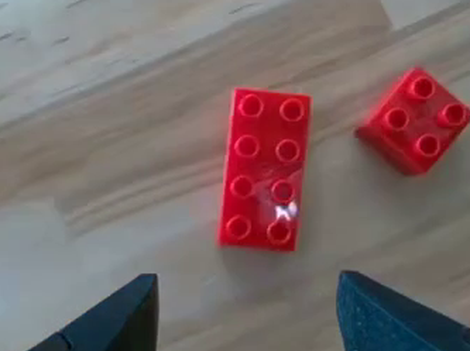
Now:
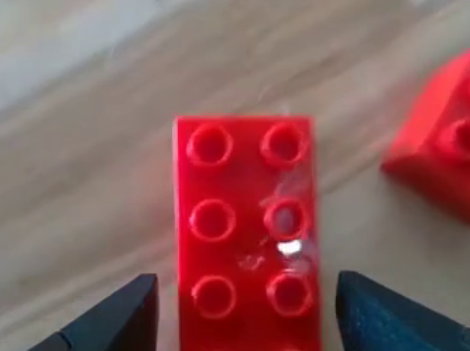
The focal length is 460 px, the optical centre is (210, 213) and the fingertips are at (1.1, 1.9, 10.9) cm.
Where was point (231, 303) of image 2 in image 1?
[251, 192]
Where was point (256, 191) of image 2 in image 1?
[277, 131]
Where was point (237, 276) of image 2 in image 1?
[259, 177]
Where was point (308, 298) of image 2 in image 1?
[293, 194]
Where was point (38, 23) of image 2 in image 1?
[157, 22]
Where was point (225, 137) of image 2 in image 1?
[259, 102]
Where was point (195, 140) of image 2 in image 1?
[243, 101]
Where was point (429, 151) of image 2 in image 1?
[376, 125]
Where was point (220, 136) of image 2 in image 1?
[257, 101]
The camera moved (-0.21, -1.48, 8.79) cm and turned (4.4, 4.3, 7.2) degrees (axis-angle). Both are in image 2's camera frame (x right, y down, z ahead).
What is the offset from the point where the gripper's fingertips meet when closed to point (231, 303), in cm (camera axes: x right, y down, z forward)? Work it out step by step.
Same point in image 1: (251, 192)
Lens distortion: small
Corrected for the turn = (251, 192) rotated by (-4.4, -4.3, -7.2) degrees = (216, 224)
Disparity in y = 224 - 303 = -79 px
Pixels from centre = 224 - 213 = 11 px
Depth = (focal length * move down - pixels from centre * move ahead) / disparity = (460 * (-1.48) - 11 * 8.79) / (-79) = (-680.8 - 96.69) / (-79) = -777.49 / (-79) = 9.8 cm
Right of the camera = (x - centre x) * depth / focal length = (231 - 210) * 9.8 / 460 = 0.4 cm
Down from the camera = (y - centre y) * depth / focal length = (303 - 213) * 9.8 / 460 = 1.9 cm
From the fingertips = (right, down, depth) - fingertips = (0.4, 1.9, 9.8) - (1.1, 1.9, 10.9) = (-0.7, 0.0, -1.1) cm
If I closed now, would that point be between the fingertips? yes
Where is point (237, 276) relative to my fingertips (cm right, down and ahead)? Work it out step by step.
Same point in image 1: (259, 177)
Lens distortion: small
Corrected for the turn = (259, 177) rotated by (-4.4, -4.3, -7.2) degrees = (222, 209)
Disparity in y = 209 - 276 = -67 px
Pixels from centre = 209 - 213 = -4 px
Depth = (focal length * move down - pixels from centre * move ahead) / disparity = (460 * (-1.48) - (-4) * 8.79) / (-67) = (-680.8 - (-35.16)) / (-67) = -645.64 / (-67) = 9.6 cm
Right of the camera = (x - centre x) * depth / focal length = (237 - 210) * 9.6 / 460 = 0.6 cm
Down from the camera = (y - centre y) * depth / focal length = (276 - 213) * 9.6 / 460 = 1.3 cm
From the fingertips = (right, down, depth) - fingertips = (0.6, 1.3, 9.6) - (1.1, 1.9, 10.9) = (-0.5, -0.6, -1.3) cm
If I closed now, would that point be between the fingertips? yes
